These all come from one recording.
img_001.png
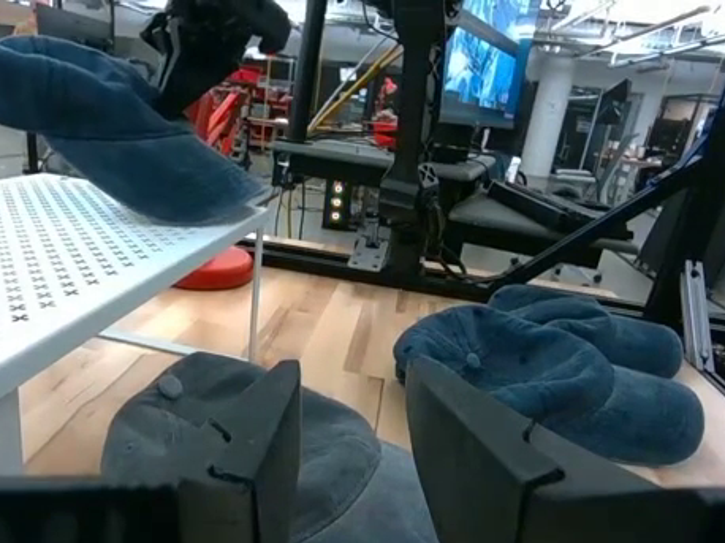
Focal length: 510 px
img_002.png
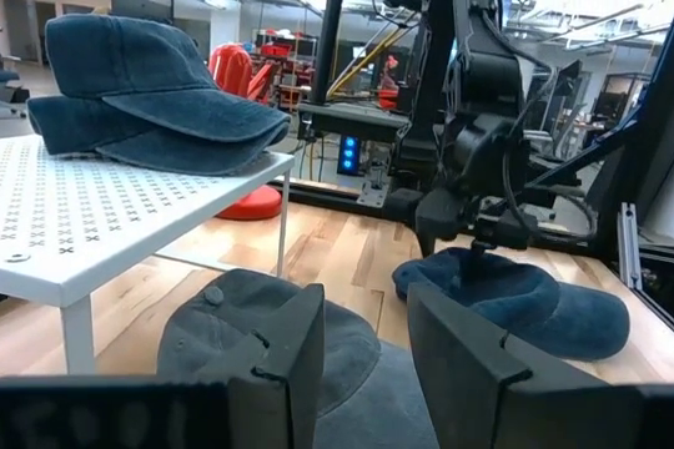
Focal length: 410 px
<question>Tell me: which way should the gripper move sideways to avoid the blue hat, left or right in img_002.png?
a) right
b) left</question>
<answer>a</answer>
